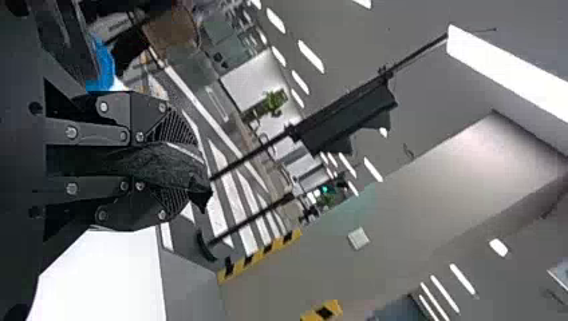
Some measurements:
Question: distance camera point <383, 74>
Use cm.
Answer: about 201.4 cm

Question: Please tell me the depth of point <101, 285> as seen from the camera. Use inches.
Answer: about 14.3 in

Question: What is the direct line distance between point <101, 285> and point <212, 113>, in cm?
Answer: about 641.3 cm

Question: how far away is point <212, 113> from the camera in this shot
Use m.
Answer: about 6.493 m

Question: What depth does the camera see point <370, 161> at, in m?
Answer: about 7.101 m

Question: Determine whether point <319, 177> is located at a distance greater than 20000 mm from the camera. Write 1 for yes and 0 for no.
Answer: 0

